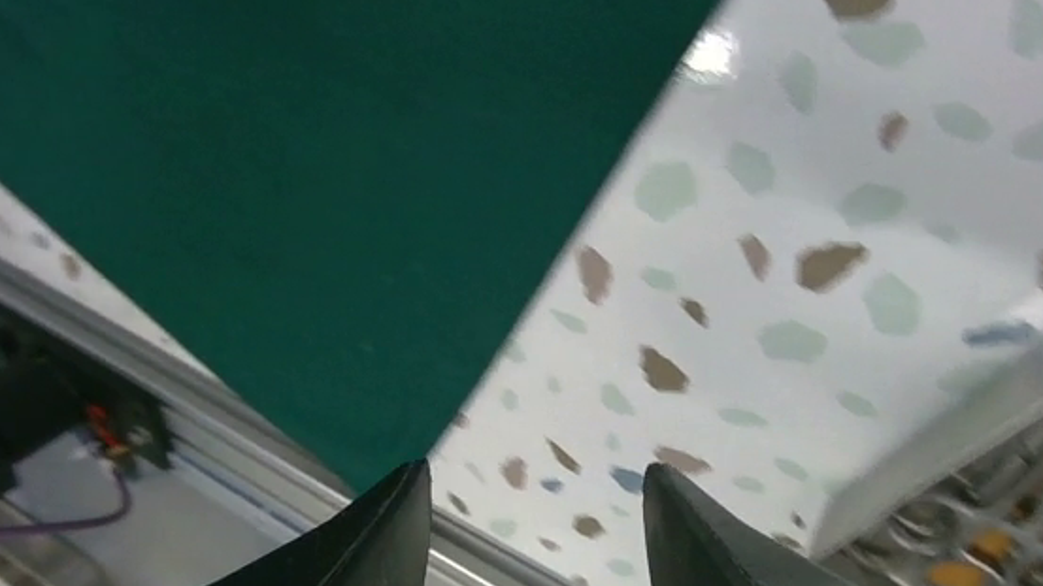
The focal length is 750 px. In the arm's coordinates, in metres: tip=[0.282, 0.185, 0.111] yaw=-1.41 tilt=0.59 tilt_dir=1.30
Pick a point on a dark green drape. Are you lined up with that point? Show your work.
Dark green drape: pixel (325, 140)
Spot straight below the gripper: (716, 272)
Error right in the image: about -0.150 m
Error up in the image: about 0.015 m
Image right, in the arm's axes = (cos(yaw), sin(yaw)) = (cos(-1.41), sin(-1.41)) = (0.160, -0.987)
Image up, in the arm's axes = (-sin(yaw), cos(yaw)) = (0.987, 0.160)
Move = error right * image right + error up * image up = -0.150 * (0.160, -0.987) + 0.015 * (0.987, 0.160) = (-0.009, 0.150) m
Target = tip + move = (0.282, 0.185) + (-0.009, 0.150) = (0.273, 0.335) m
Distance to move = sqrt((-0.009)^2 + 0.150^2) = 0.150 m
Lined up (within 0.02 m)? 0.150 >= 0.02, so no
